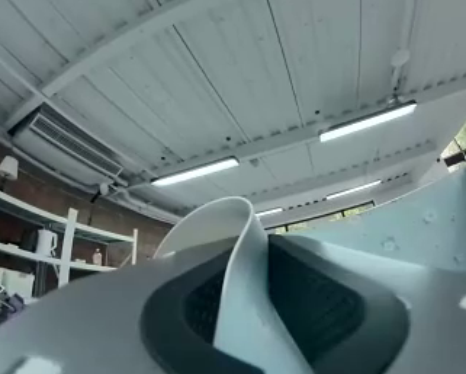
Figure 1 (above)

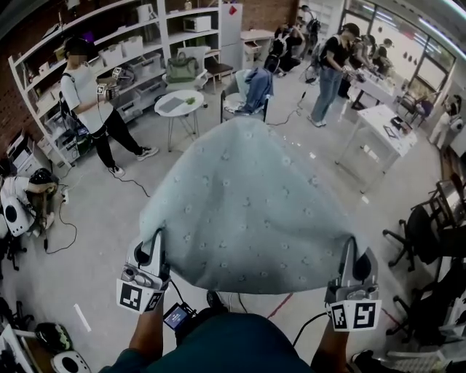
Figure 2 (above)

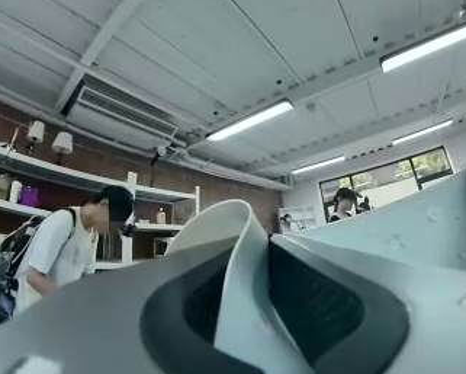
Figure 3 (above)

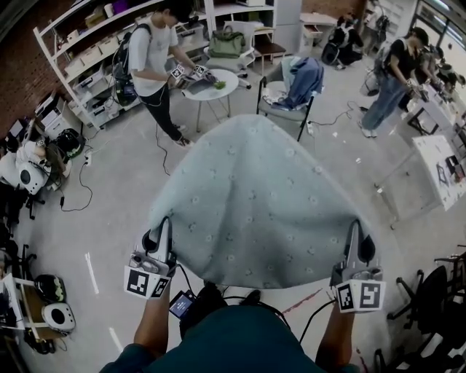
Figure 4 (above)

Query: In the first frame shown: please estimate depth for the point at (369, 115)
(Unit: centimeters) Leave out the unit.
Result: 197
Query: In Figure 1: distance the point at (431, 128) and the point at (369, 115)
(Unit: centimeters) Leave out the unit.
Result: 248
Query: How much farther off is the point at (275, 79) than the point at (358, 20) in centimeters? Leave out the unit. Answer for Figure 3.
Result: 86
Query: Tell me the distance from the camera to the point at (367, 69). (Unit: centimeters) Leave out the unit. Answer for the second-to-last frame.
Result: 180
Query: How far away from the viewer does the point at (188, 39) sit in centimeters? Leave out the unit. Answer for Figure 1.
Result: 148
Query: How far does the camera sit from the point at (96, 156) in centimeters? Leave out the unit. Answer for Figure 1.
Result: 263
